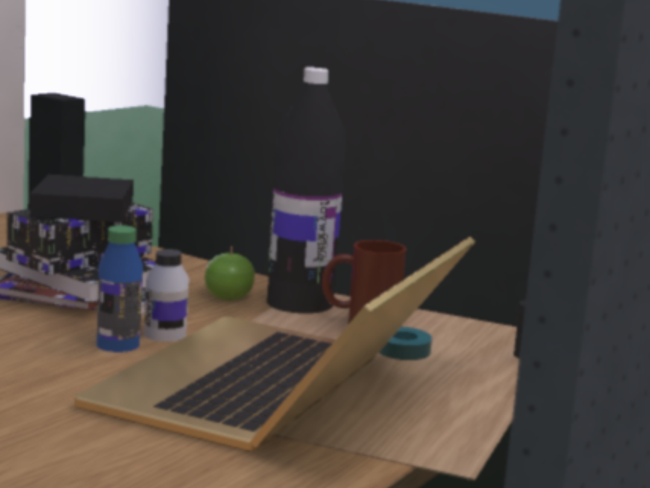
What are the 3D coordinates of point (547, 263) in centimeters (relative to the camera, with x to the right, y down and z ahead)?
(6.8, 0.6, 35.0)

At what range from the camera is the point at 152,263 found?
152.4 cm

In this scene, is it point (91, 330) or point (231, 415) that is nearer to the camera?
point (231, 415)

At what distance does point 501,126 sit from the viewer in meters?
1.800

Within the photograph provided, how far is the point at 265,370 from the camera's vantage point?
126.6cm

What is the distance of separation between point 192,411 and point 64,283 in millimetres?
380

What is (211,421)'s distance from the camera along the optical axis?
3.707 feet

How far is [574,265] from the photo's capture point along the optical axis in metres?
0.345

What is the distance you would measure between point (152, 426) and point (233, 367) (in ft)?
0.499

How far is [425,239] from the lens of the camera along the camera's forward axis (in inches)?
75.42

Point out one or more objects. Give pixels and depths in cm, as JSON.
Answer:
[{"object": "bottle", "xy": [120, 292], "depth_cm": 131.4}, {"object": "box", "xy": [70, 239], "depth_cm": 145.8}]

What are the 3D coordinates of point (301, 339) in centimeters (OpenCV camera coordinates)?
(-2.7, 11.3, 136.9)

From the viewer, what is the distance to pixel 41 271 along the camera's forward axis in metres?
1.452

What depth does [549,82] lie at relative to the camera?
1.741 meters

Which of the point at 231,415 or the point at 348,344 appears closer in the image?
the point at 348,344

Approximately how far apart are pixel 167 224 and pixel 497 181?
0.709m

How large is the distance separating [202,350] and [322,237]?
0.808ft
